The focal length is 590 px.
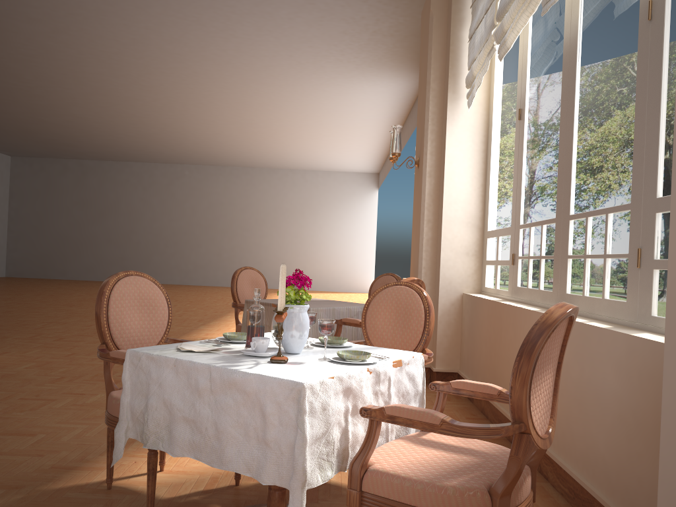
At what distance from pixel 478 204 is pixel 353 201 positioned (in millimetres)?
14690

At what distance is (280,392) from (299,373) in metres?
0.10

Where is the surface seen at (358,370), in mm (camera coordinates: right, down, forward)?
(64, 346, 1851)

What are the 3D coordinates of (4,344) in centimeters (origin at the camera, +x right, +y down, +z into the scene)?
(-344, 87, 603)

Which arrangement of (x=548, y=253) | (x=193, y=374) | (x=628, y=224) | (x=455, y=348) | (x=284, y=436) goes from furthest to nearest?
(x=455, y=348) > (x=548, y=253) > (x=628, y=224) > (x=193, y=374) > (x=284, y=436)

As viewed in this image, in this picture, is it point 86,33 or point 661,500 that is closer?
point 661,500

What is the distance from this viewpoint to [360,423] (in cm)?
187

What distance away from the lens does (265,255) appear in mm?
19445

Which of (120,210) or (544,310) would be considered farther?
(120,210)

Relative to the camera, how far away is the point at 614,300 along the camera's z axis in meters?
2.55

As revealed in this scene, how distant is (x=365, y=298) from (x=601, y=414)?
46.4 feet

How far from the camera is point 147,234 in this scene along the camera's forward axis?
1943cm

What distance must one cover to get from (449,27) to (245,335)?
367 cm

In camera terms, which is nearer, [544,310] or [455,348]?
[544,310]

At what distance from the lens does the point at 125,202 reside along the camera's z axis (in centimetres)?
1944

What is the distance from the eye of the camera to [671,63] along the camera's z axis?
7.24 ft

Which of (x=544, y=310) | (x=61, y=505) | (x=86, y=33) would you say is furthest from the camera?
(x=86, y=33)

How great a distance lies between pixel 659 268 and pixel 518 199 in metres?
1.82

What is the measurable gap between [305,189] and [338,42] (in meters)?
11.5

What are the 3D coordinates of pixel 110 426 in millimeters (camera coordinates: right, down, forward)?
(-905, 658, 2329)

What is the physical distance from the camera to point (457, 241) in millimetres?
4874

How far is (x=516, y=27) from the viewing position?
139 inches

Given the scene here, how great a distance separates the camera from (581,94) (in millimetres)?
3029
